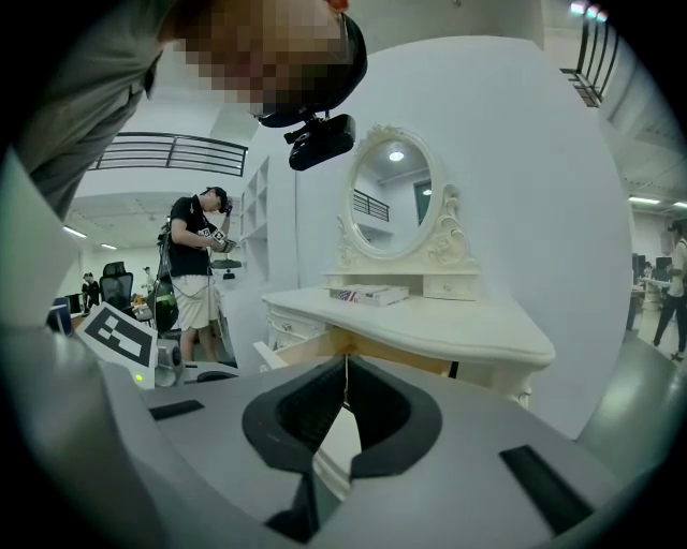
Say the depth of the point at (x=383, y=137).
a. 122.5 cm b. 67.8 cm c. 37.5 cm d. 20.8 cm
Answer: b. 67.8 cm
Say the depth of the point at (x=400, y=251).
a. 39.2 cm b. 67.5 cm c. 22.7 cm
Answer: b. 67.5 cm
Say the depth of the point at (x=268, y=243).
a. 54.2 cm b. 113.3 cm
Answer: b. 113.3 cm
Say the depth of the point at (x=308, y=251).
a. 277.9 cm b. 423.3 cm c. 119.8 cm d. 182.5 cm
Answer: c. 119.8 cm
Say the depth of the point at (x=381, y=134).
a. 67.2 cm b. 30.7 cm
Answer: a. 67.2 cm
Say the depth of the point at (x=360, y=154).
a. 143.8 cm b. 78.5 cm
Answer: b. 78.5 cm
